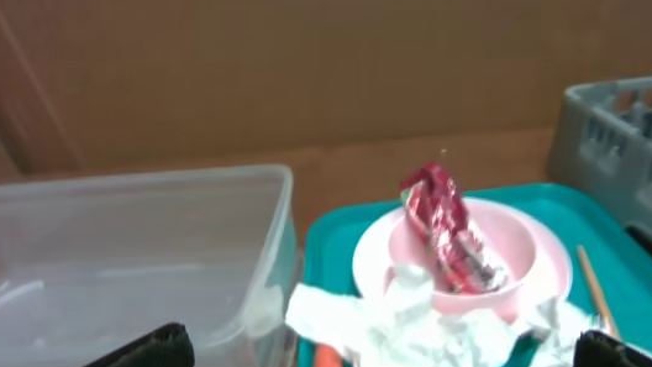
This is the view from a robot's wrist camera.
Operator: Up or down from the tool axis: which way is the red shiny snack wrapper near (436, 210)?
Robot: down
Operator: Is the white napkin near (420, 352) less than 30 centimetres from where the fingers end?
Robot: yep
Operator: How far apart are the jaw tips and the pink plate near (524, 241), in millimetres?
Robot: 262 millimetres
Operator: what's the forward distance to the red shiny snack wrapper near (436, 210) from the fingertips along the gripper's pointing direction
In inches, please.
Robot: 9.4 inches
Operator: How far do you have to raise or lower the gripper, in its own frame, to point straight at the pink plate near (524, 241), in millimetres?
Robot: down by 100 millimetres
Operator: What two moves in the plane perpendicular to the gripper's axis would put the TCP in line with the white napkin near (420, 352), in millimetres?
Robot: right by 24 millimetres and down by 126 millimetres
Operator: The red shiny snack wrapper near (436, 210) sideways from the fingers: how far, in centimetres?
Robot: right by 4.6 centimetres
